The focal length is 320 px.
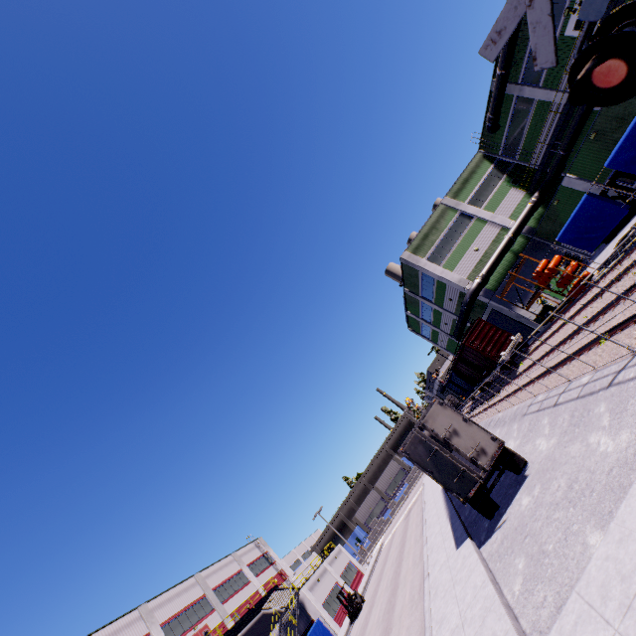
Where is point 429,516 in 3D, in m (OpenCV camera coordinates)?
(7.94, 14.09, 22.59)

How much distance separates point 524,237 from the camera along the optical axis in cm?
3194

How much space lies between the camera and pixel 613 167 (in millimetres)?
13953

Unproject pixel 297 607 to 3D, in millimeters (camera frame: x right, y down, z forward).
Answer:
(-1948, 27698, 30406)

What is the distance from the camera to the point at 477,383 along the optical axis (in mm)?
41000

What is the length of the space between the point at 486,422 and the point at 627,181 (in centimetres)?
2034

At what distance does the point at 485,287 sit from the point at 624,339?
2335 centimetres

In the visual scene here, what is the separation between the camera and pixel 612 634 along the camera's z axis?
396 cm

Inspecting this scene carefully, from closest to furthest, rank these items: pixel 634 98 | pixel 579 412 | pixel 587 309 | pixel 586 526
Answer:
pixel 586 526 < pixel 579 412 < pixel 587 309 < pixel 634 98

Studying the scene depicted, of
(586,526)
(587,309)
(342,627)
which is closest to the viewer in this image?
(586,526)

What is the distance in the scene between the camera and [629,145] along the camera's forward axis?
42.4 ft

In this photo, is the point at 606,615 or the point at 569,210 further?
the point at 569,210

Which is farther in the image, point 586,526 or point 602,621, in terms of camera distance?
point 586,526

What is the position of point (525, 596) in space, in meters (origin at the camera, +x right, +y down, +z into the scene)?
(4.64, 6.24, 7.12)

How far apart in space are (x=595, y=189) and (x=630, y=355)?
22.1 m

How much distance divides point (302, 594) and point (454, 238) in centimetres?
4012

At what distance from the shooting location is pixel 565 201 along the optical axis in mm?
26328

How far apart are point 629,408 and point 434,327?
40.8 metres

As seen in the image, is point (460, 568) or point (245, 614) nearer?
point (460, 568)

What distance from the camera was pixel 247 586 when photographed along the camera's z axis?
40.1 m

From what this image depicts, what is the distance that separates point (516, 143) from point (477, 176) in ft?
14.7

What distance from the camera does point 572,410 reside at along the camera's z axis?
1076 cm

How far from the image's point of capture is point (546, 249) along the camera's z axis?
30.9 m
